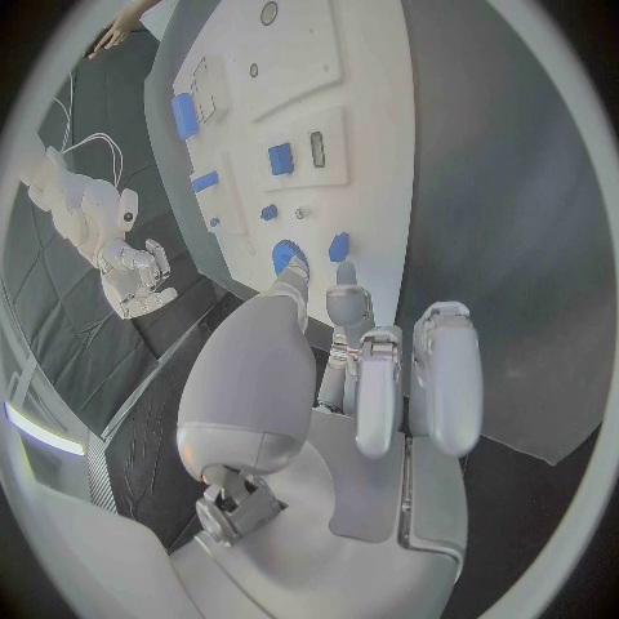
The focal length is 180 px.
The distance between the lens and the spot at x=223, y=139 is 7.2 inches.
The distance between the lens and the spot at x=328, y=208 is 6.4 inches.
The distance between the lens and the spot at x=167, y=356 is 38.4 inches.
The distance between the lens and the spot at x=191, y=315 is 46.3 inches.
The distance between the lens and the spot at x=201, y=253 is 19.7 inches.
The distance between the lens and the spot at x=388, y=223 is 5.3 inches.
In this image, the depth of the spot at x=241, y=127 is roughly 6.2 inches.
